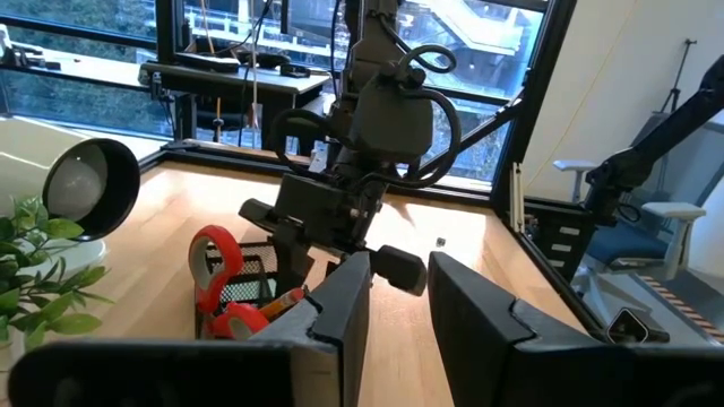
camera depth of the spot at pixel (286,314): 6.9 cm
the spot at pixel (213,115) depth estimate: 250.7 cm
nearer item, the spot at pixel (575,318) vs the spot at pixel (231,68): the spot at pixel (575,318)
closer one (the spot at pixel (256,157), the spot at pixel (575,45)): the spot at pixel (256,157)
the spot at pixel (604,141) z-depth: 275.8 cm
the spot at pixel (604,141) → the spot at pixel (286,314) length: 329.5 cm
